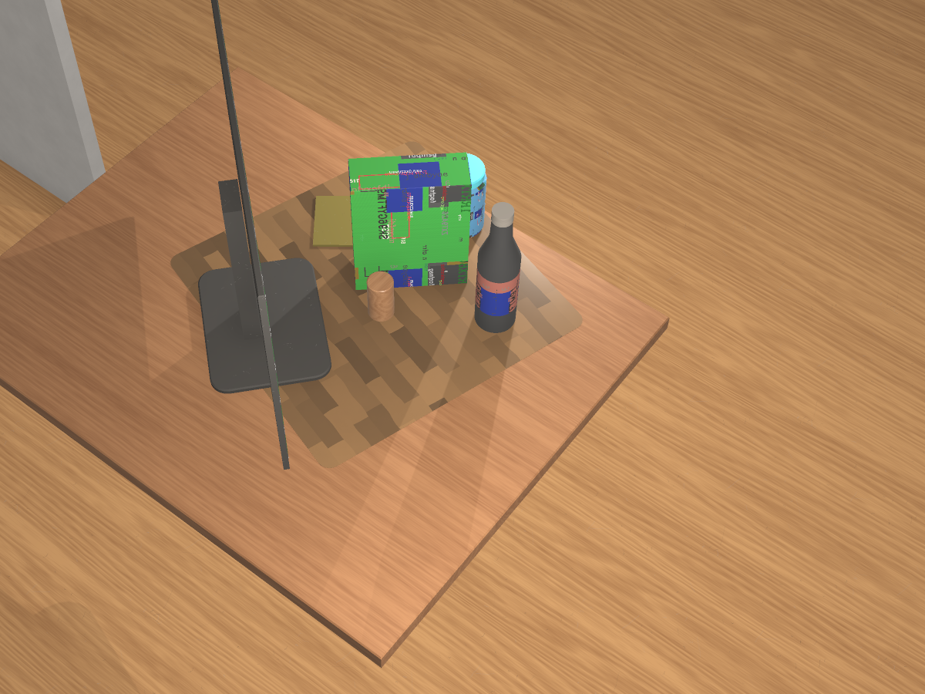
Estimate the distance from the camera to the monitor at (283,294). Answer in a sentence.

The monitor at (283,294) is at a depth of 2.02 m.

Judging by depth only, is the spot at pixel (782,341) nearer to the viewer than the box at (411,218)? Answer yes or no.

No

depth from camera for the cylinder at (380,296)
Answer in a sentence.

The estimated depth of the cylinder at (380,296) from the camera is 1.96 m.

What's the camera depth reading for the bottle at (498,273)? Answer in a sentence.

The camera is separated from the bottle at (498,273) by 1.89 m.

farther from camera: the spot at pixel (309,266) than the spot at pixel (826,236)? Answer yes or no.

No

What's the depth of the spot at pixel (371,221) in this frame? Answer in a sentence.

The spot at pixel (371,221) lies at roughly 1.92 m from the camera.

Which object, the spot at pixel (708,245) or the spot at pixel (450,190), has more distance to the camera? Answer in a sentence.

Of the spot at pixel (708,245) and the spot at pixel (450,190), the one farther from the camera is the spot at pixel (708,245).

